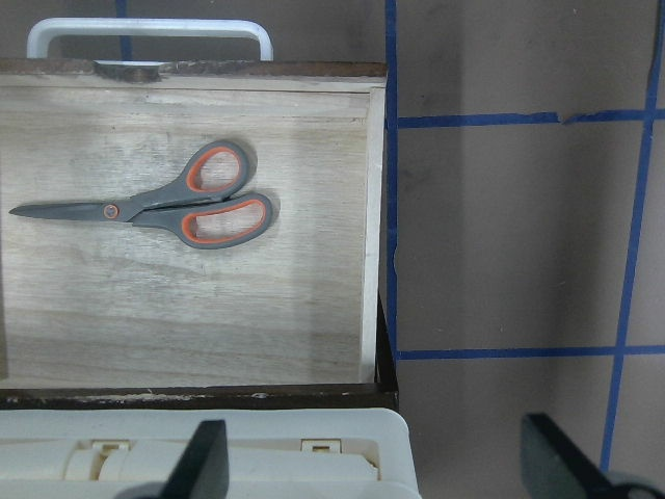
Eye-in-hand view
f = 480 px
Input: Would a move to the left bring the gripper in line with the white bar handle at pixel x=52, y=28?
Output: yes
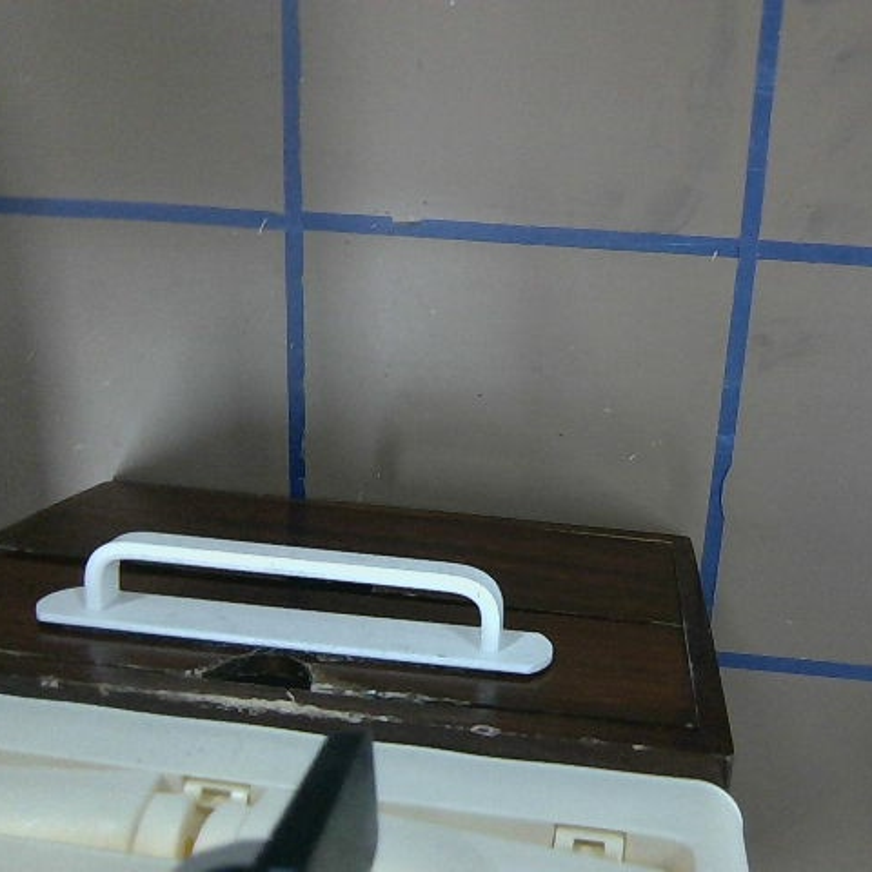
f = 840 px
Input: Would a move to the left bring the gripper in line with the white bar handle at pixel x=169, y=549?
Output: yes
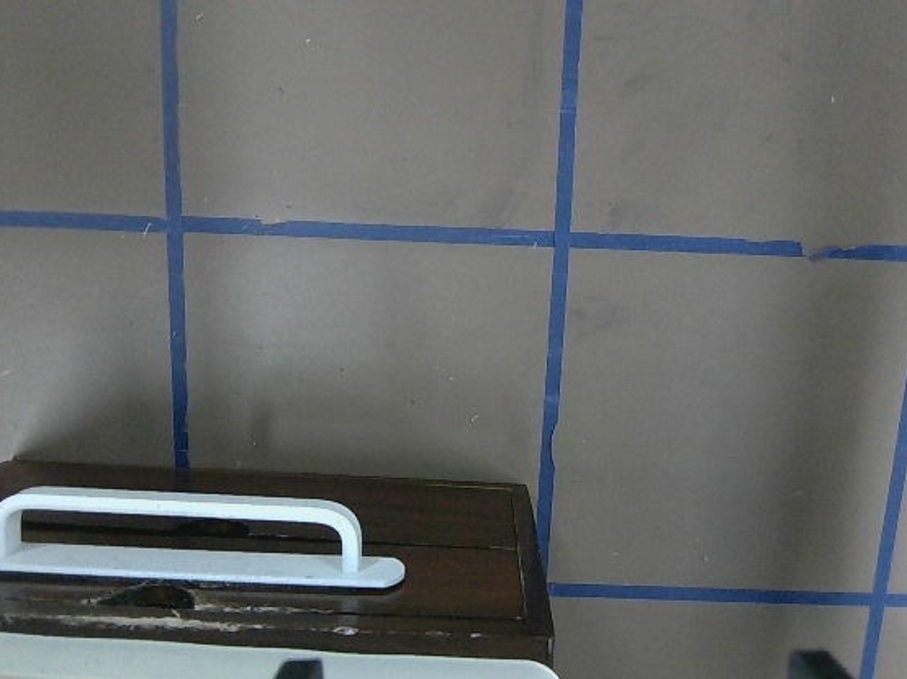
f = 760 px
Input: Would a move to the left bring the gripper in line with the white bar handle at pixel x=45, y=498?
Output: yes
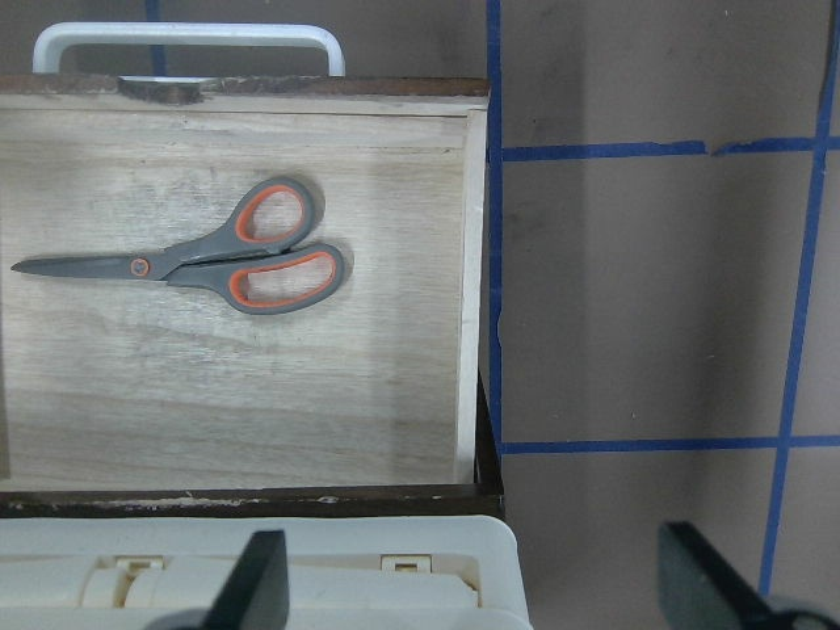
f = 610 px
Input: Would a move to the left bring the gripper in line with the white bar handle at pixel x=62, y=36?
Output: yes
